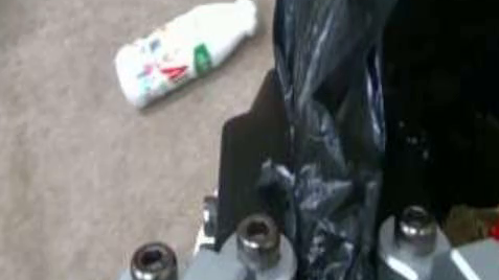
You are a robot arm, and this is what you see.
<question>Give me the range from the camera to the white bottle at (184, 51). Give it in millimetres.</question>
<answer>Along the camera's viewing axis, the white bottle at (184, 51) is 506 millimetres out.</answer>
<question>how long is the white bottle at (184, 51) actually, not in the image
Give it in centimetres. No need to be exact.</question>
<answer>From one end to the other, the white bottle at (184, 51) is roughly 15 centimetres.</answer>
